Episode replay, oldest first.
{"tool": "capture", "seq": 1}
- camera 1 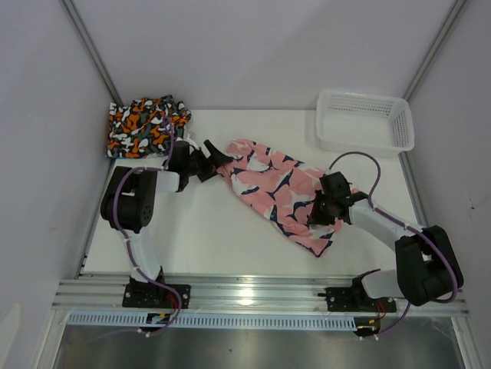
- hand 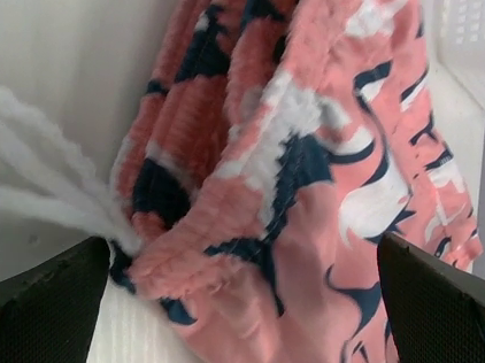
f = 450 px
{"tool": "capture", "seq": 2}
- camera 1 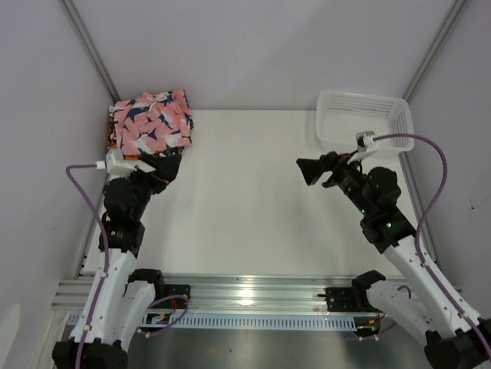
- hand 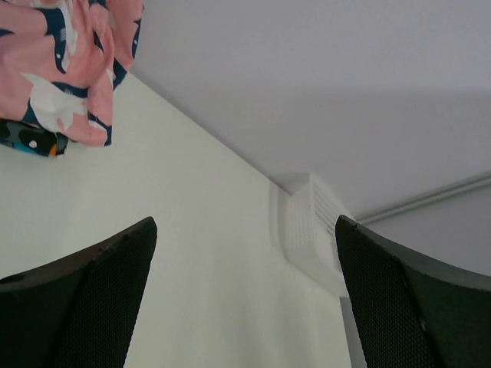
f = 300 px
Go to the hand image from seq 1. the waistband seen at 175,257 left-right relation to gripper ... left
